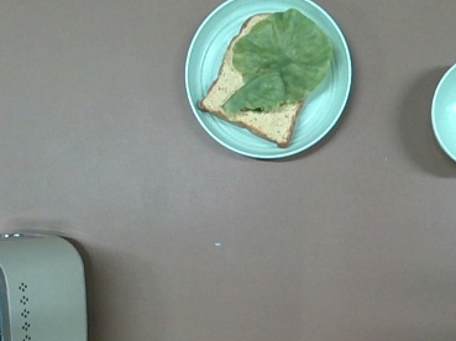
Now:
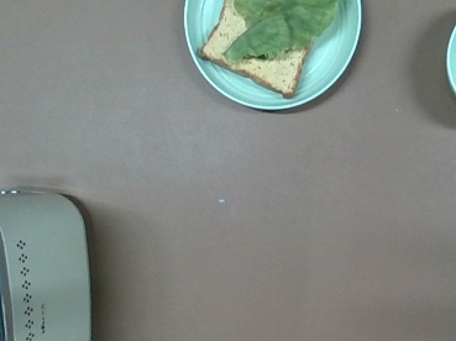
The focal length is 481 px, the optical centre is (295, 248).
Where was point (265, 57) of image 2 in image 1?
[261, 110]
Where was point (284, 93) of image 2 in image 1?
[279, 143]
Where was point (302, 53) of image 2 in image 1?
[296, 106]
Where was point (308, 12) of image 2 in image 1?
[301, 69]
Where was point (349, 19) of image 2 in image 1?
[340, 75]
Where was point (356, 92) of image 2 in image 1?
[347, 142]
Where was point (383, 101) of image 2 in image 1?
[373, 151]
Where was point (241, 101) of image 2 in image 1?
[238, 150]
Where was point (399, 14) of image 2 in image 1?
[387, 71]
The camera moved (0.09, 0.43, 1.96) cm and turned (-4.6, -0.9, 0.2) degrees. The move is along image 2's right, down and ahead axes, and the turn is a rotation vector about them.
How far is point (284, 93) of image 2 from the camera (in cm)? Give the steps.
In image 1: (279, 143)
Lens distortion: small
Corrected for the turn = (279, 143) rotated by (4.6, 0.9, -0.2) degrees = (286, 102)
Shift in y = 102 − 93 = 9 px, too small to triangulate
Estimated depth ≈ 55.0 cm
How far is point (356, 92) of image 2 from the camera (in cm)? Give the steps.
In image 1: (347, 142)
Lens distortion: small
Corrected for the turn = (347, 142) rotated by (4.6, 0.9, -0.2) degrees = (355, 100)
Shift in y = 100 − 92 = 8 px, too small to triangulate
Estimated depth ≈ 55.9 cm
